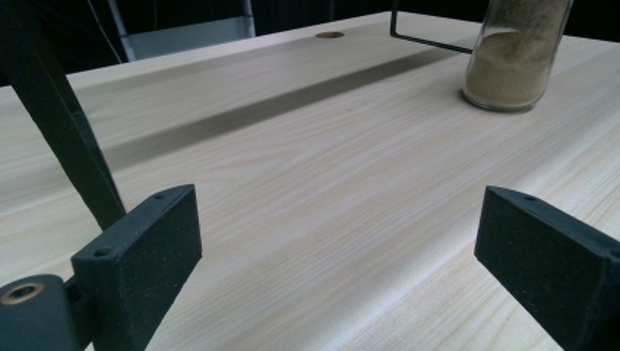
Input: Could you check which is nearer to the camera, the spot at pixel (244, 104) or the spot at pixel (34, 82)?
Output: spot at pixel (34, 82)
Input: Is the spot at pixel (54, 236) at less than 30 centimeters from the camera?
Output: yes
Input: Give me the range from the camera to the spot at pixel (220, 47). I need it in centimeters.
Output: 53.4
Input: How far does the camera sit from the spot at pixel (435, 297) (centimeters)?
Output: 13.9
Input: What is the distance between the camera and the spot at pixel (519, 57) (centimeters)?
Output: 27.0
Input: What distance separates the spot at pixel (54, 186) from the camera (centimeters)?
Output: 21.8
